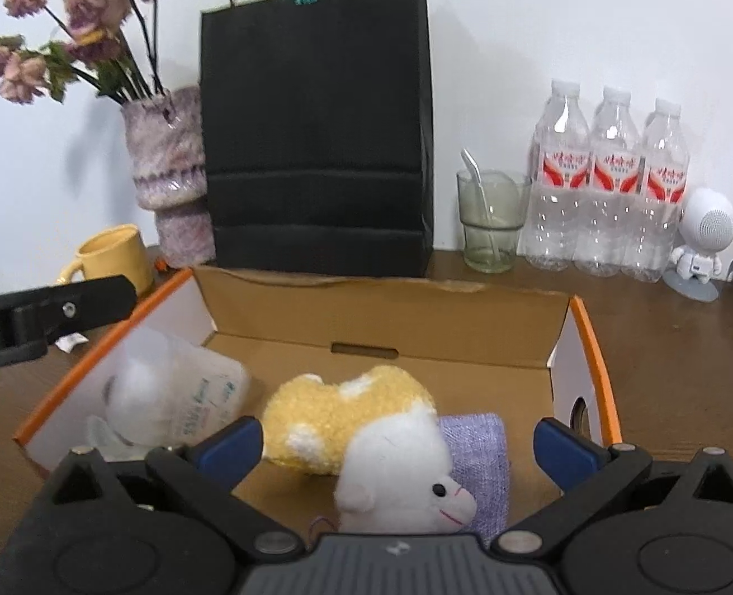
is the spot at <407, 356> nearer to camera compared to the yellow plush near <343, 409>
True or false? False.
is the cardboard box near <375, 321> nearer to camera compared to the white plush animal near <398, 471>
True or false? False.
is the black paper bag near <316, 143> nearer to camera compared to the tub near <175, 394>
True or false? False.
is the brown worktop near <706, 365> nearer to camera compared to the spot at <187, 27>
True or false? True.
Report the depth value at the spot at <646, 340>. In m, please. 0.337 metres.
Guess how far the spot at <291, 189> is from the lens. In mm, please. 437 millimetres.
